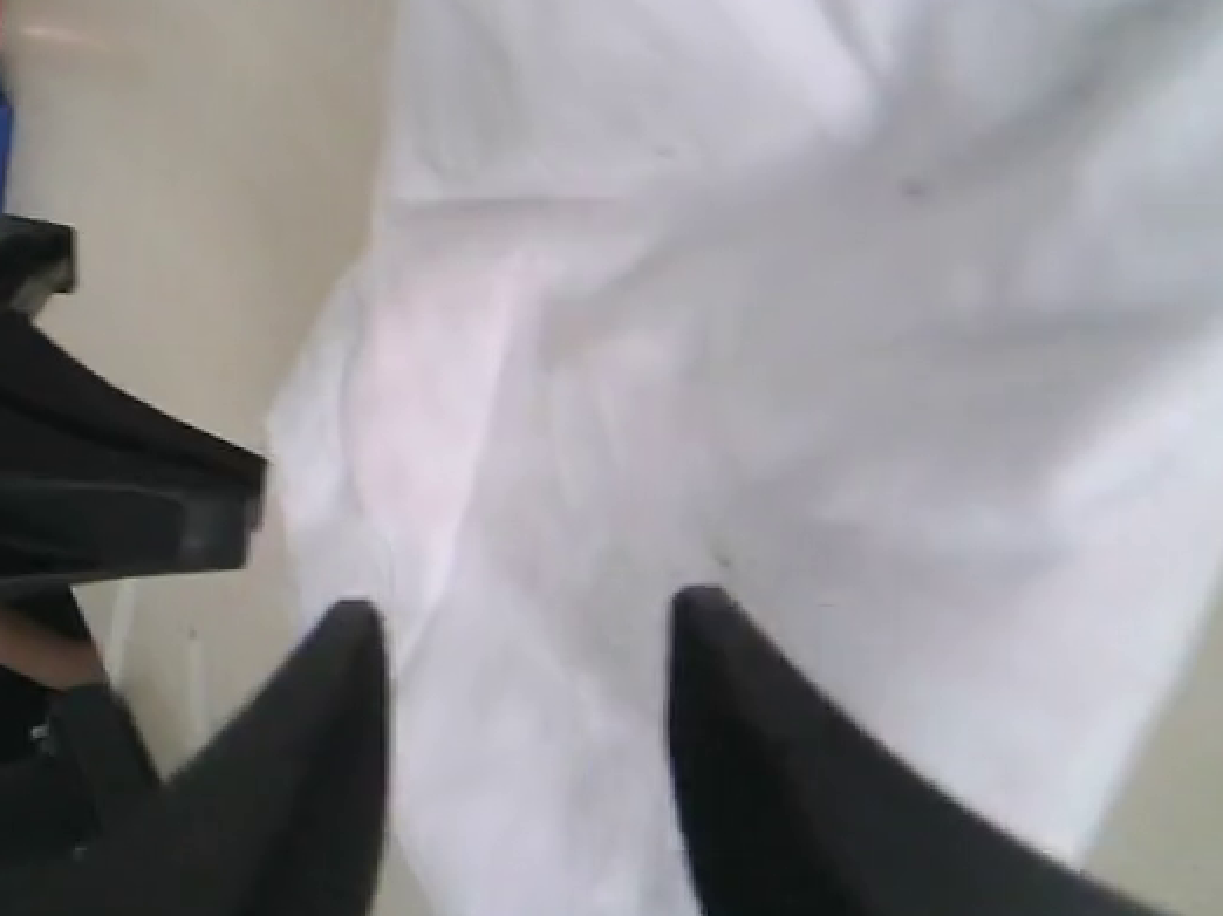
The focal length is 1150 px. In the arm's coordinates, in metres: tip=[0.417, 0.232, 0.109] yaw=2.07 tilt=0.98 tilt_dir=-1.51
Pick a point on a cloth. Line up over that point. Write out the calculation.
Cloth: pixel (823, 277)
Spot straight below the gripper: (1062, 594)
Error right in the picture ≈ -0.043 m
Error up in the picture ≈ 0.053 m
Picture right, in the arm's axes = (cos(yaw), sin(yaw)) = (cos(2.07), sin(2.07)) = (-0.479, 0.878)
Picture up, in the arm's axes = (-sin(yaw), cos(yaw)) = (-0.878, -0.479)
Move = error right × picture right + error up × picture up = -0.043 × (-0.479, 0.878) + 0.053 × (-0.878, -0.479) = (-0.026, -0.063) m
Target = tip + move = (0.417, 0.232) + (-0.026, -0.063) = (0.391, 0.169) m
Distance to move = √((-0.026)² + (-0.063)²) = 0.068 m
Already lined up (within 0.02 m)? 0.068 ≥ 0.02, so no
